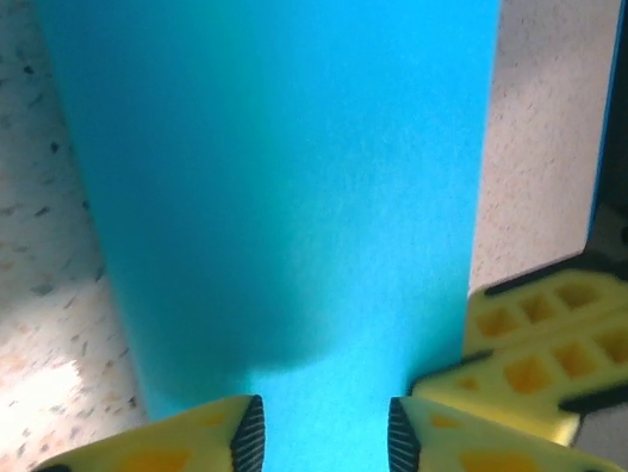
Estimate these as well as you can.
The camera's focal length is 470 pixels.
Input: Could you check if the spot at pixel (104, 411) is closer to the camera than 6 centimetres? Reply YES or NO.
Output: NO
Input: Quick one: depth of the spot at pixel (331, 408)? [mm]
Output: About 109 millimetres.
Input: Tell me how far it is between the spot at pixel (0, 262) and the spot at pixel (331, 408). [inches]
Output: Looks like 3.1 inches.
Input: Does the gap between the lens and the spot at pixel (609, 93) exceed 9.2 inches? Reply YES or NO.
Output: YES
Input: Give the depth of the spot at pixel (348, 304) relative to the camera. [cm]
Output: 10.1 centimetres from the camera.
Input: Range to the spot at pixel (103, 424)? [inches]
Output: The spot at pixel (103, 424) sits about 4.8 inches away.
